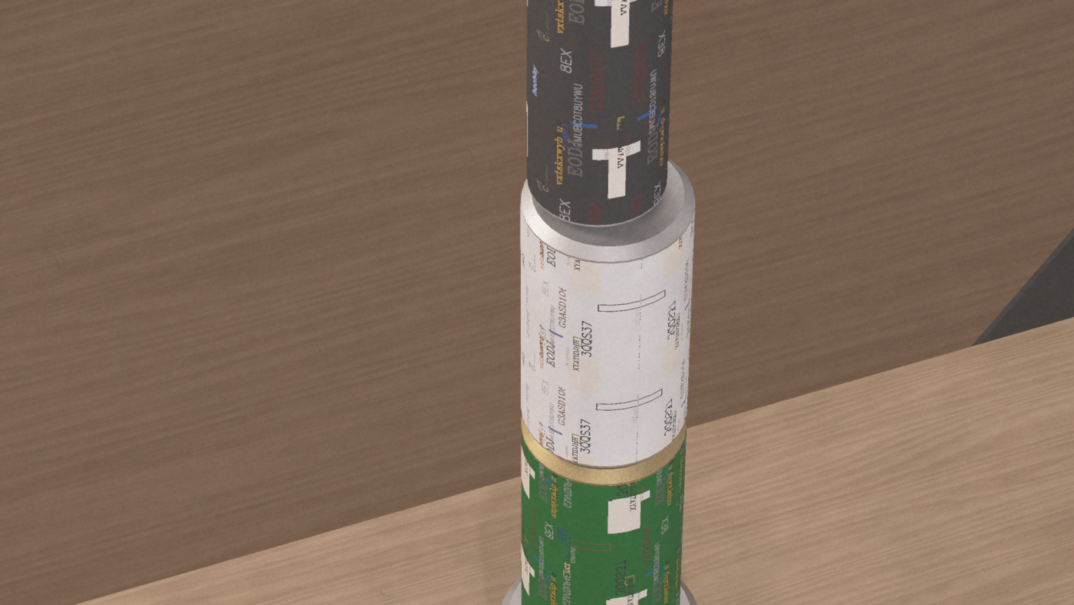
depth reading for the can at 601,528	1.7 metres.
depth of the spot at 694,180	3.3 metres.
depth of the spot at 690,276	1.6 metres.
